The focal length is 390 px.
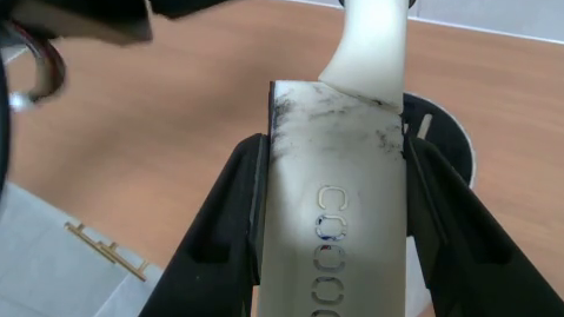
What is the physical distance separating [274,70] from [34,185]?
44.6 centimetres

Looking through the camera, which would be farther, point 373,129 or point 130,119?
point 130,119

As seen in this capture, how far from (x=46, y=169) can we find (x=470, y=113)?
0.687 metres

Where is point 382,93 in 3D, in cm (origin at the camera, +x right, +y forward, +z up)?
(3.3, 12.6, 2.1)

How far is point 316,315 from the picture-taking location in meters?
0.107

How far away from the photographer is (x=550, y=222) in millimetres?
433

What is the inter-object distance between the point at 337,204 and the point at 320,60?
0.629 meters

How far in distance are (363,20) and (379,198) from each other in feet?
0.207

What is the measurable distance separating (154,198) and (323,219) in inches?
19.59

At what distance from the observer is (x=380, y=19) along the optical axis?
0.433 feet

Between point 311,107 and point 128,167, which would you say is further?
point 128,167

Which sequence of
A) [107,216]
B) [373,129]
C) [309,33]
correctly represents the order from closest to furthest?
[373,129]
[107,216]
[309,33]

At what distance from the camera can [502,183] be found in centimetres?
47.9

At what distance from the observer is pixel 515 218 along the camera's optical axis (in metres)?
0.443

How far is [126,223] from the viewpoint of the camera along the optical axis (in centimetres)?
54.9

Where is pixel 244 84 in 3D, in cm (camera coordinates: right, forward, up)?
(-6.9, 72.1, 13.8)

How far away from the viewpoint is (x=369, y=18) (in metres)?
0.132

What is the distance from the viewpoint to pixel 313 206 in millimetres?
115

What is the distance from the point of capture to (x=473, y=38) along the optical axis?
645 millimetres

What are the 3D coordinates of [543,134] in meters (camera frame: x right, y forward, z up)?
(0.368, 0.517, 0.033)

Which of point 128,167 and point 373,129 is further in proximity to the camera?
point 128,167

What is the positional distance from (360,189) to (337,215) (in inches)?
0.43

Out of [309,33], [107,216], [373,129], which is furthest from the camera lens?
[309,33]
